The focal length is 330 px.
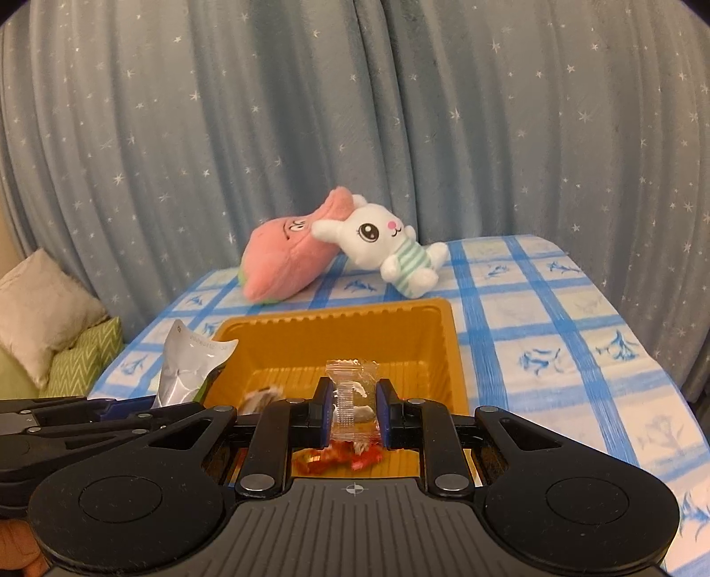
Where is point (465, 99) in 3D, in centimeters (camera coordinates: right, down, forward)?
(21.3, -39.7, 51.9)

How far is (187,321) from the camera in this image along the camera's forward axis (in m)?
0.56

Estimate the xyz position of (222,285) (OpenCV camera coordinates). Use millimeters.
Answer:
(-286, -47, 680)

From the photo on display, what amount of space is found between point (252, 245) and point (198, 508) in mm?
511

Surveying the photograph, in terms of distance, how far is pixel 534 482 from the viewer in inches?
2.04

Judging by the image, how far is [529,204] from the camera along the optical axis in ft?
2.09

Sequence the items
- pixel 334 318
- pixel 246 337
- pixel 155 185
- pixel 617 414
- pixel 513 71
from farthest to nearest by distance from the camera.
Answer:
1. pixel 155 185
2. pixel 513 71
3. pixel 246 337
4. pixel 334 318
5. pixel 617 414

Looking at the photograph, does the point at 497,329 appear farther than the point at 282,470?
Yes

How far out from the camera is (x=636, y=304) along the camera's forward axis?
744 millimetres

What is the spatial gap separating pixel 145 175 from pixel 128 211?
0.392 feet

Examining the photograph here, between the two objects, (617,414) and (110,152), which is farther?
(110,152)

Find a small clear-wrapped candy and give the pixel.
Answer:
(353, 390)

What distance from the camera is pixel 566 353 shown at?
0.32 meters

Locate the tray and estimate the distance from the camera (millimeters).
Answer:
(452, 350), 273 millimeters

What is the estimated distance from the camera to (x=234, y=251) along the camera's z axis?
2.553 feet

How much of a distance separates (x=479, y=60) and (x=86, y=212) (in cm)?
119.2

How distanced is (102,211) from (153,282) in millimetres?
318

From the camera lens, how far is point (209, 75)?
22.38 inches

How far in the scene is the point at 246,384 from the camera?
37.8 centimetres
